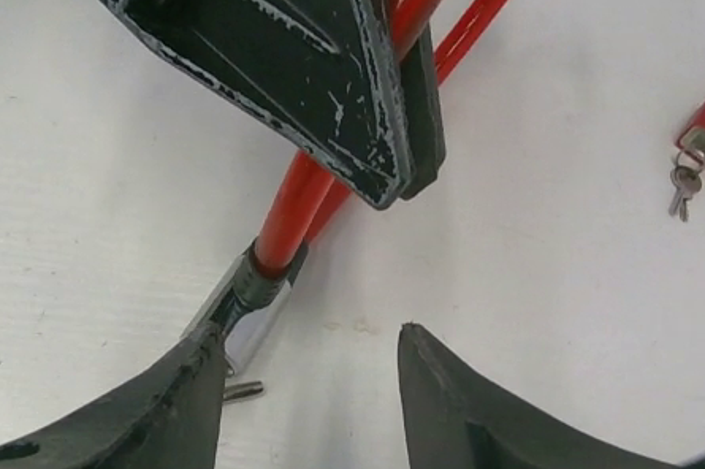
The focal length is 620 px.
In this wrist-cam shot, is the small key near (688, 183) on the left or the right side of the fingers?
With respect to the fingers, the small key near (688, 183) is located on the right.
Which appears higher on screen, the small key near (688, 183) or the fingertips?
In the image, the small key near (688, 183) appears higher than the fingertips.
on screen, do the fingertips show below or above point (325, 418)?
In the photo, the fingertips are above point (325, 418).
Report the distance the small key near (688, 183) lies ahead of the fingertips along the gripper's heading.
Looking down the gripper's axis, the fingertips are behind the small key near (688, 183) by 150 millimetres.
